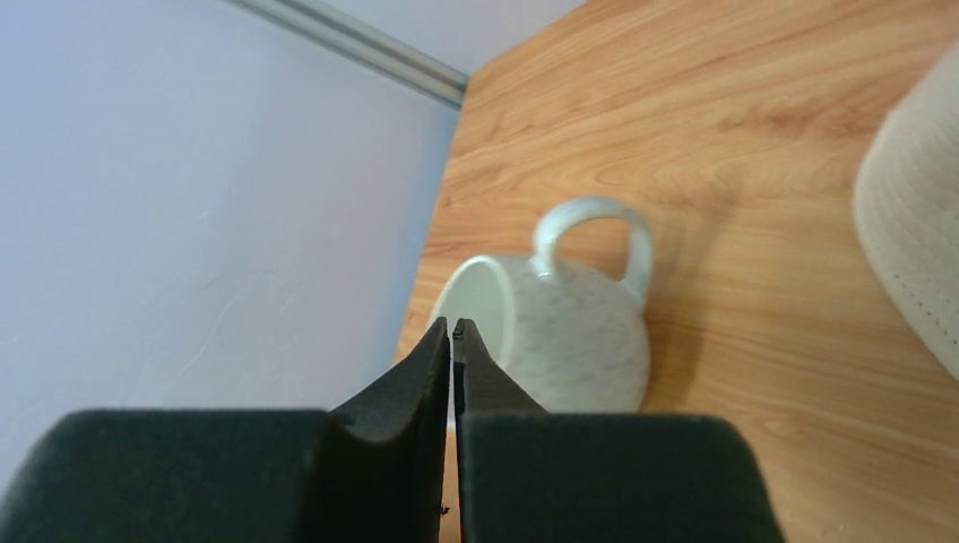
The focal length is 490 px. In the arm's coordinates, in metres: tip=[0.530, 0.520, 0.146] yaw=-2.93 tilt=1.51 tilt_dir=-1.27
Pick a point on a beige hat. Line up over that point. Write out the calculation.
Beige hat: pixel (907, 183)
Going straight down, the gripper lands at: (708, 401)
Offset right in the picture ≈ 0.095 m
Offset up in the picture ≈ 0.039 m
Picture right, in the arm's axes = (cos(yaw), sin(yaw)) = (cos(-2.93), sin(-2.93)) = (-0.978, -0.210)
Picture up, in the arm's axes = (-sin(yaw), cos(yaw)) = (0.210, -0.978)
Move = offset right · picture right + offset up · picture up = 0.095 · (-0.978, -0.210) + 0.039 · (0.210, -0.978) = (-0.085, -0.058) m
Target = tip + move = (0.530, 0.520) + (-0.085, -0.058) = (0.445, 0.462) m
Distance to move = √((-0.085)² + (-0.058)²) = 0.103 m
Already lined up (within 0.02 m)? 0.103 ≥ 0.02, so no
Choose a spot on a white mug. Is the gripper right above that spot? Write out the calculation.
White mug: pixel (558, 317)
Going straight down, the gripper lands at: (708, 401)
Offset right in the picture ≈ -0.009 m
Offset up in the picture ≈ 0.023 m
Picture right, in the arm's axes = (cos(yaw), sin(yaw)) = (cos(-2.93), sin(-2.93)) = (-0.978, -0.210)
Picture up, in the arm's axes = (-sin(yaw), cos(yaw)) = (0.210, -0.978)
Move = offset right · picture right + offset up · picture up = -0.009 · (-0.978, -0.210) + 0.023 · (0.210, -0.978) = (0.014, -0.021) m
Target = tip + move = (0.530, 0.520) + (0.014, -0.021) = (0.544, 0.499) m
Distance to move = √(0.014² + (-0.021)²) = 0.025 m
Lined up (within 0.02 m)? 0.025 ≥ 0.02, so no
